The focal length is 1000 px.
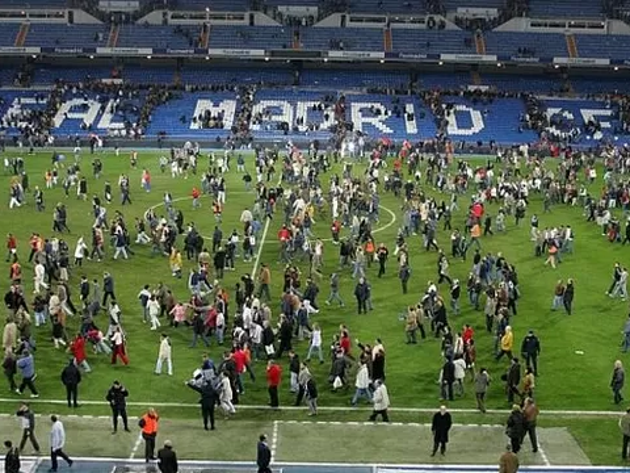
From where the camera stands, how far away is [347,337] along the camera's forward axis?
26584 millimetres

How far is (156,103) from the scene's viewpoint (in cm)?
7861

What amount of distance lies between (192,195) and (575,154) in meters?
26.7

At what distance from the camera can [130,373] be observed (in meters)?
26.9

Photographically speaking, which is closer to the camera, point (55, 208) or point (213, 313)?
point (213, 313)

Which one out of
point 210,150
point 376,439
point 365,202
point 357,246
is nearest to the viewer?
point 376,439

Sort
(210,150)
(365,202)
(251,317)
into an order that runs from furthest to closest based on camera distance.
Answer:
(210,150) → (365,202) → (251,317)

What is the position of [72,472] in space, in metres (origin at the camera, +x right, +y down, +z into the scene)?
(-5.05, 4.92, 20.80)

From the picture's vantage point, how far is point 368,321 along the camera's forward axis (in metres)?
31.9

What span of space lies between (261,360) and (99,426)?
6001 millimetres

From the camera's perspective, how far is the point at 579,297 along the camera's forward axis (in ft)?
114

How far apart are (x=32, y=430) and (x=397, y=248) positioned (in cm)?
2046

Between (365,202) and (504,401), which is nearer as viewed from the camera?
(504,401)

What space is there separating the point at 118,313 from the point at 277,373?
7.87m

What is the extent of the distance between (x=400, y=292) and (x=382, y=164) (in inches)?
1062

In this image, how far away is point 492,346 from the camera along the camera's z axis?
29.5m

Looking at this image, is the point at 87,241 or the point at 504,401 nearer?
the point at 504,401

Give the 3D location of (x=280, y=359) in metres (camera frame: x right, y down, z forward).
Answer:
(-0.99, 3.49, 28.37)

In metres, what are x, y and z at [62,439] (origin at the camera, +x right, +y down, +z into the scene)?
(-5.23, 4.20, 20.64)

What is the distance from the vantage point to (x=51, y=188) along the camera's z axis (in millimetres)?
53751

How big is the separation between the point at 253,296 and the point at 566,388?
11.1m

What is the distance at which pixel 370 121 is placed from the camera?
250 feet

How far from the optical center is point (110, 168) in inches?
2416
